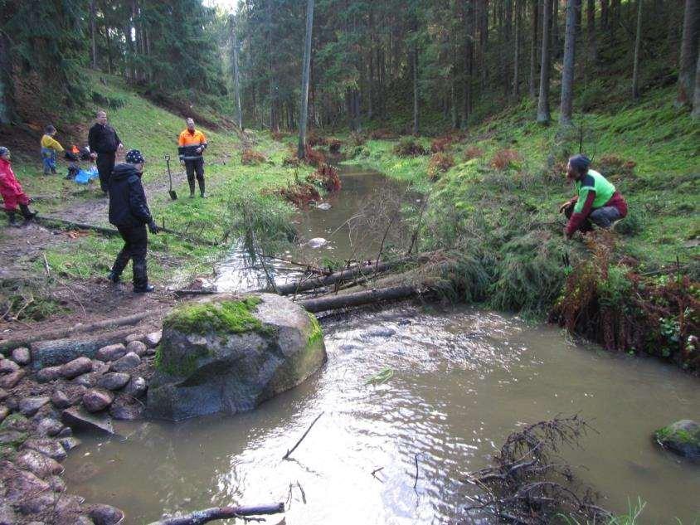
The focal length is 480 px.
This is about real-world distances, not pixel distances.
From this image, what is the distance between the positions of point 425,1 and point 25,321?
29.8m

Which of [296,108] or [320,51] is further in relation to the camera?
[296,108]

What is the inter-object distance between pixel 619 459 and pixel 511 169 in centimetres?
1053

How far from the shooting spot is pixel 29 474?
373 centimetres

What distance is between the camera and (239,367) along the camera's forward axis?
5.04 m

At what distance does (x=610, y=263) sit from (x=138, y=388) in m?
6.05

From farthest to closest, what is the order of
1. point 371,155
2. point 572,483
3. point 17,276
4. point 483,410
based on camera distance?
point 371,155
point 17,276
point 483,410
point 572,483

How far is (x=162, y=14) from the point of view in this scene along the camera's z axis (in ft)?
93.6

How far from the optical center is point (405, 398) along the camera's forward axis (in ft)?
16.6

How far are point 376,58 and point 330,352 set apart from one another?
43175 mm

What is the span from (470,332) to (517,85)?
25406mm

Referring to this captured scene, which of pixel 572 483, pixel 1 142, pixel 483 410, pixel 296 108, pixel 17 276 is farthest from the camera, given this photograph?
pixel 296 108

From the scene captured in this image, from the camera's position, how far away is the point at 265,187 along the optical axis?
51.1ft

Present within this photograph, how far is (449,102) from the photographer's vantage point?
1379 inches

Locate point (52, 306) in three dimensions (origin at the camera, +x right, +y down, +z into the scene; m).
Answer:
(-3.97, 0.59, 6.38)

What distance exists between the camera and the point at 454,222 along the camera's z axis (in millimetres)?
8297

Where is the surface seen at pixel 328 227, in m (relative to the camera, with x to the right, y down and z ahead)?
(-0.56, -0.93, 12.75)

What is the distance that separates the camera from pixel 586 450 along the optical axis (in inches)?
164

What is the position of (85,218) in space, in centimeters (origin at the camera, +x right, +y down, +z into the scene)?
(-561, -93, 1010)

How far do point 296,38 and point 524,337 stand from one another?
4153cm

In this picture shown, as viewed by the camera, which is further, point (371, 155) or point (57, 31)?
point (371, 155)

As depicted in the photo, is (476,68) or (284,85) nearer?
(476,68)

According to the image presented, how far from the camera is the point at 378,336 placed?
654 centimetres
